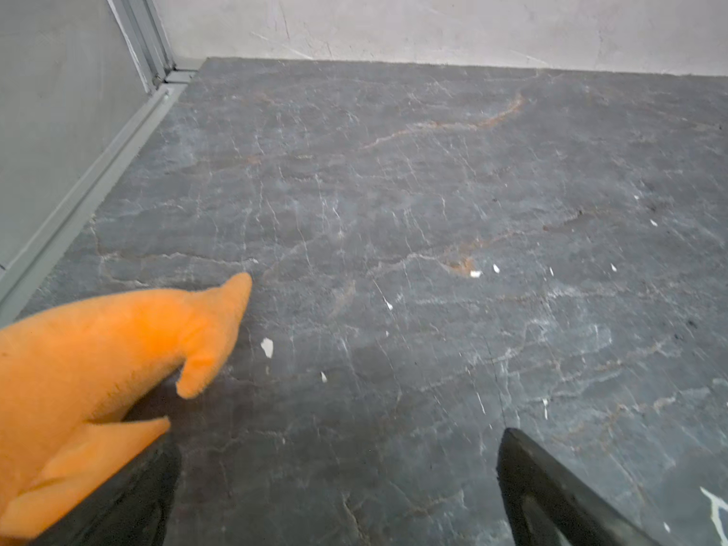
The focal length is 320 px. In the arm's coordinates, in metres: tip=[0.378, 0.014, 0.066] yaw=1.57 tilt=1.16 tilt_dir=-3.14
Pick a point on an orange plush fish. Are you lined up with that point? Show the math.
Orange plush fish: at (55, 372)
Going straight down, the gripper lands at: (341, 483)
Offset right in the image: about -0.102 m
Offset up in the image: about 0.027 m
Image right, in the arm's axes = (cos(yaw), sin(yaw)) = (cos(1.57), sin(1.57)) = (0.001, 1.000)
Image up, in the arm's axes = (-sin(yaw), cos(yaw)) = (-1.000, 0.001)
Move = offset right * image right + offset up * image up = -0.102 * (0.001, 1.000) + 0.027 * (-1.000, 0.001) = (-0.027, -0.102) m
Goal = tip + move = (0.378, 0.014) + (-0.027, -0.102) = (0.351, -0.088) m
Length of the move = sqrt((-0.027)^2 + (-0.102)^2) = 0.106 m
Lined up (within 0.02 m)? 0.106 >= 0.02, so no
